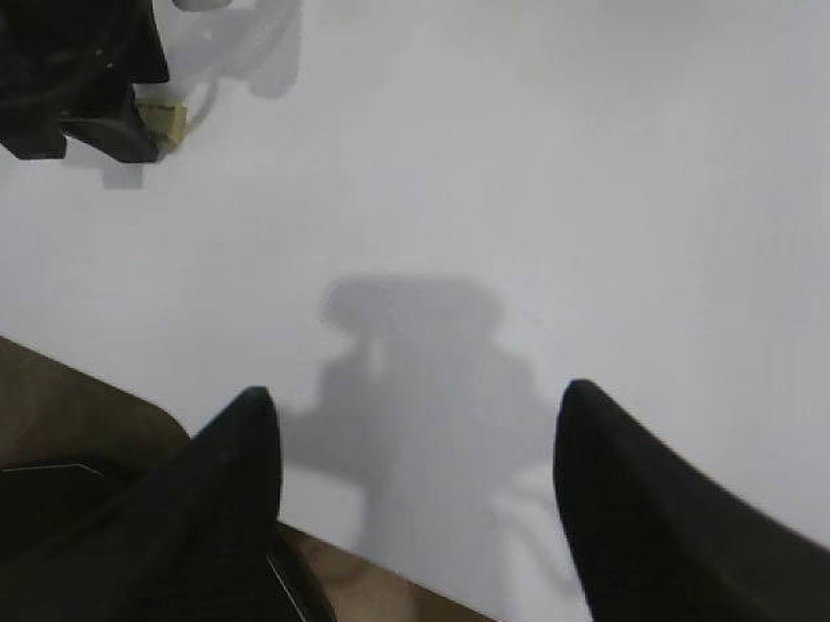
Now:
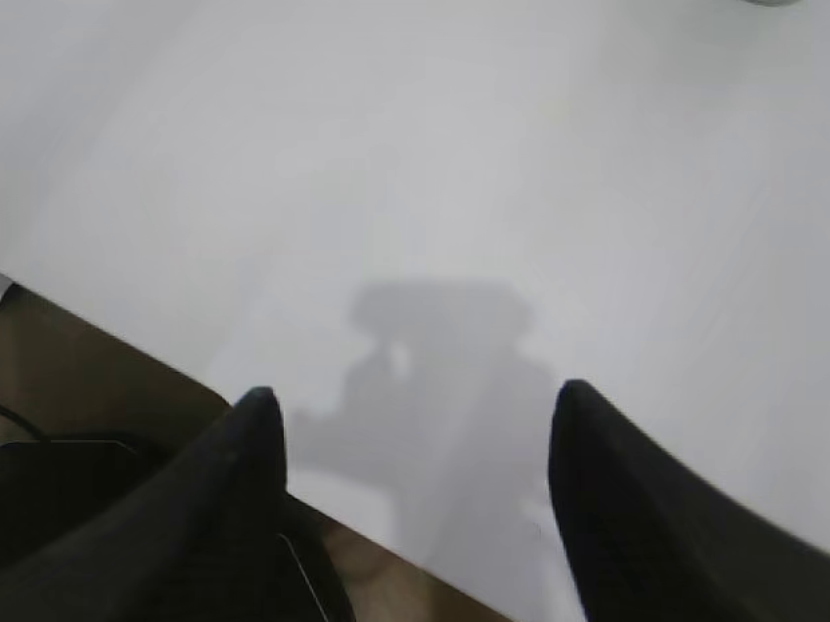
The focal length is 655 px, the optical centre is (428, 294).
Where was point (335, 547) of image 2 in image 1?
[310, 553]
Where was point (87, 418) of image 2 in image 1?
[48, 441]
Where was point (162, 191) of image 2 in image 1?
[100, 211]
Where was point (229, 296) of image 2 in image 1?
[176, 313]
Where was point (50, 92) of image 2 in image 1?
out of view
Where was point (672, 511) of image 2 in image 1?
on the gripper
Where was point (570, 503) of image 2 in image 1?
on the gripper
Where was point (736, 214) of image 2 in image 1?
[672, 200]
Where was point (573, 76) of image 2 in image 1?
[508, 73]
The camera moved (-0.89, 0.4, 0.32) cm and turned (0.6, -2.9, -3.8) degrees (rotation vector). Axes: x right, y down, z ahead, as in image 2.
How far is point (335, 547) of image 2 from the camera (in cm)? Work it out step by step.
Same point in image 1: (310, 553)
Lens distortion: small
Without the rotation = (310, 553) rotated by (-0.6, 2.9, 3.8) degrees = (327, 551)
Disparity in x = 327 - 335 = -8 px, too small to triangulate
Estimated depth: about 92.3 cm
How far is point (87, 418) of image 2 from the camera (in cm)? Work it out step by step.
Same point in image 1: (48, 441)
Lens distortion: small
Without the rotation = (48, 441) rotated by (-0.6, 2.9, 3.8) degrees = (82, 420)
Disparity in x = 82 - 87 = -5 px, too small to triangulate
Estimated depth: about 96.9 cm
